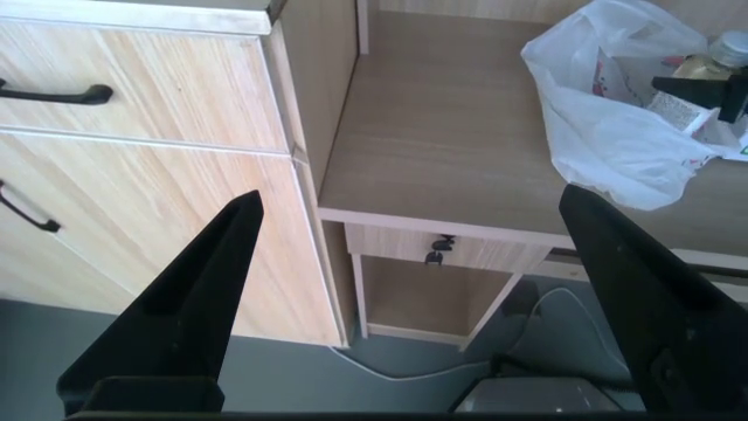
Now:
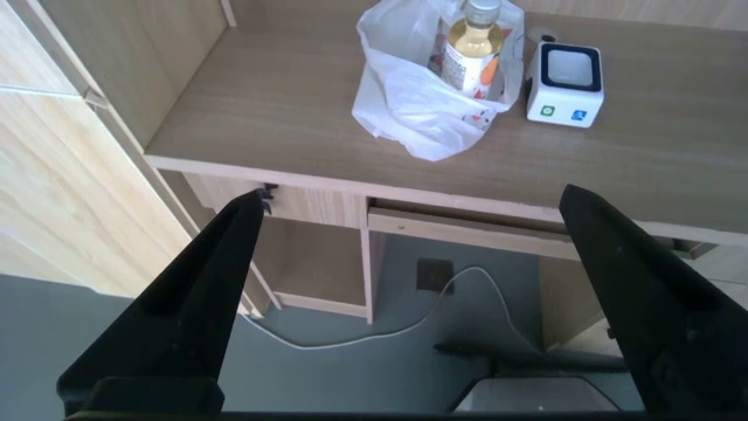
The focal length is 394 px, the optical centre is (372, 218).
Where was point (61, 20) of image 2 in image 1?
[296, 76]
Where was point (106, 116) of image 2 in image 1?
[301, 172]
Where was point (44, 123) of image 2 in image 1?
[225, 180]
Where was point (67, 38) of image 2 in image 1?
[297, 94]
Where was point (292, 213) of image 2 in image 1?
[456, 260]
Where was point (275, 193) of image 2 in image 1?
[452, 244]
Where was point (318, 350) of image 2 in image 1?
[411, 381]
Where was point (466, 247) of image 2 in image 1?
hidden
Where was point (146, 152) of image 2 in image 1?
[319, 204]
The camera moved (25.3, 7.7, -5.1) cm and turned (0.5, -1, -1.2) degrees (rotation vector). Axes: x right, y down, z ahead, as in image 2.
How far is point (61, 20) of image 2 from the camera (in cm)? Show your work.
In image 1: (296, 76)
Lens distortion: small
Without the rotation = (296, 76) rotated by (-0.5, 1, 1.2) degrees = (306, 79)
Parallax in x = 306 − 61 = 245 px
Pixels from centre = 306 − 372 = -66 px
Depth = (focal length × move right − pixels from centre × move ahead) / parallax = (394 × 25.3 − (-66) × (-5.1)) / 245 = (9968.2 − 336.6) / 245 = 9631.6 / 245 = 39.3 cm
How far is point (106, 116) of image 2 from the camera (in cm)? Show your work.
In image 1: (301, 172)
Lens distortion: small
Without the rotation = (301, 172) rotated by (-0.5, 1, 1.2) degrees = (309, 174)
Parallax in x = 309 − 106 = 203 px
Pixels from centre = 309 − 372 = -63 px
Depth = (focal length × move right − pixels from centre × move ahead) / parallax = (394 × 25.3 − (-63) × (-5.1)) / 203 = (9968.2 − 321.3) / 203 = 9646.9 / 203 = 47.5 cm
